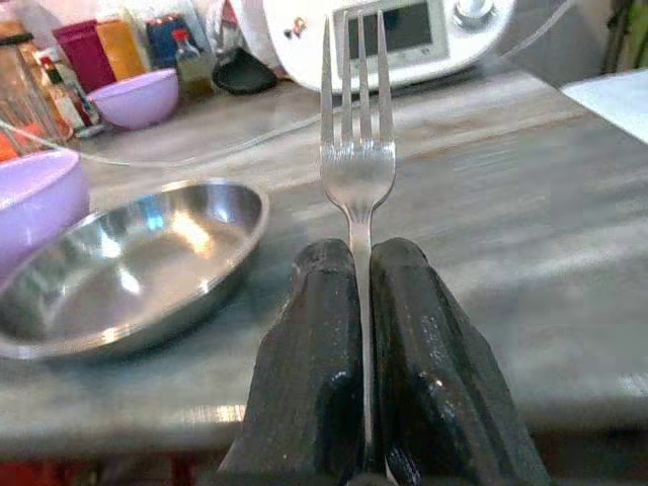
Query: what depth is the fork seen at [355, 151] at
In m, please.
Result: 0.124 m
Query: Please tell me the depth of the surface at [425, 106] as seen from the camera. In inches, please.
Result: 15.6 in
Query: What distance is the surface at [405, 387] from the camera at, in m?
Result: 0.061 m
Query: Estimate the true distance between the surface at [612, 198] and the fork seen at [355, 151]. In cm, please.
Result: 16.1 cm
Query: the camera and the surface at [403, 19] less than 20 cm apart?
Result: No
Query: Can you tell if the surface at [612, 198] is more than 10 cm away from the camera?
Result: Yes
